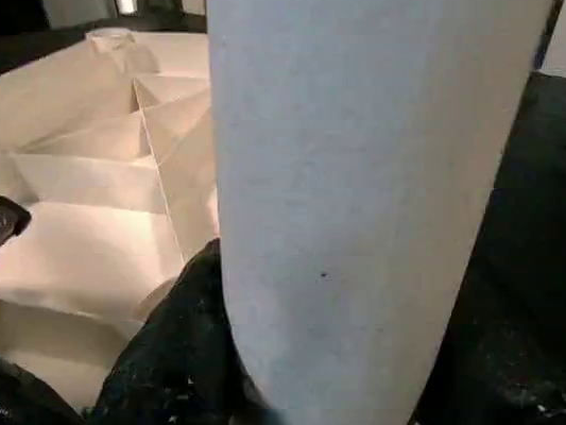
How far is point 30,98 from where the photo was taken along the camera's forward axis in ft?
1.167

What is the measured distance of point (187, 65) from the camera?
18.83 inches

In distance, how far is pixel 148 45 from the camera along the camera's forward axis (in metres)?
0.473

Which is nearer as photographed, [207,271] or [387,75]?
[387,75]

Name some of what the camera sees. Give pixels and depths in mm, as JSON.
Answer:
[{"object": "leg", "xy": [364, 181], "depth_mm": 48}]

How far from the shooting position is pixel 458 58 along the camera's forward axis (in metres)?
0.042

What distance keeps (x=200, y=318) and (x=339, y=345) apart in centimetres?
2.5

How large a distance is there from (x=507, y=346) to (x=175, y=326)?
2.16 inches

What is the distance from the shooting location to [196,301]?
75 millimetres

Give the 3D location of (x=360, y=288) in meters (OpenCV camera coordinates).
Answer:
(0.010, 0.010, 0.055)

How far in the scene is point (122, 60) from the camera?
44.4cm

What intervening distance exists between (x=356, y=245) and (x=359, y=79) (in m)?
0.020

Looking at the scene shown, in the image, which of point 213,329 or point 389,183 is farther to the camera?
point 213,329

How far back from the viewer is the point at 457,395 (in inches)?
2.78

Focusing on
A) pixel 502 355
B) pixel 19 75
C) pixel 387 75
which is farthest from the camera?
pixel 19 75

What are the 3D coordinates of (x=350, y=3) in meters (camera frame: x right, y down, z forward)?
(0.006, -0.020, 0.040)

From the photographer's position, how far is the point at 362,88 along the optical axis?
0.143ft

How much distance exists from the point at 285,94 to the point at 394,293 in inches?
1.18
